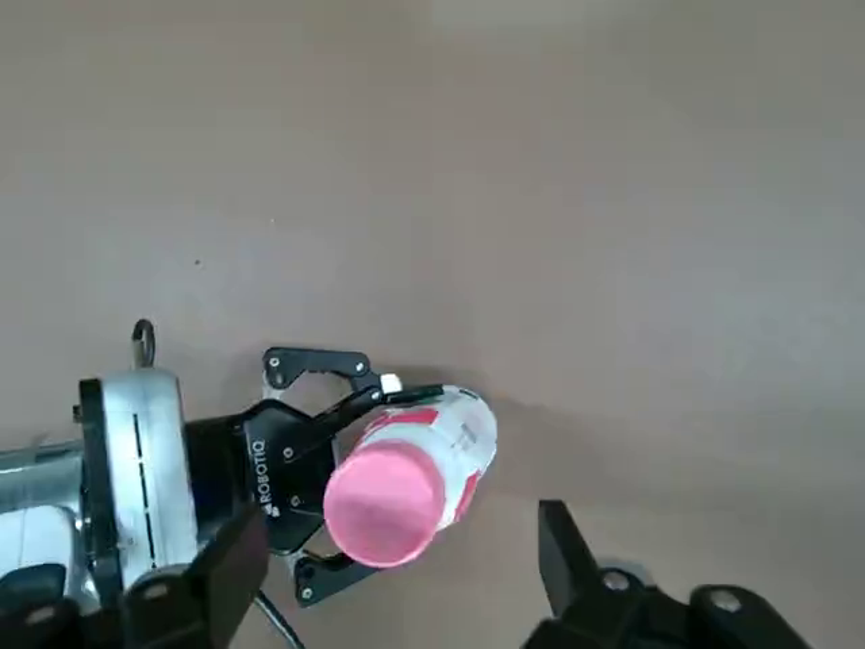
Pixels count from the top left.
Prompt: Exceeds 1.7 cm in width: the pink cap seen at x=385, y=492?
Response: yes

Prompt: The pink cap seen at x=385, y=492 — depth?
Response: 17.5 cm, roughly.

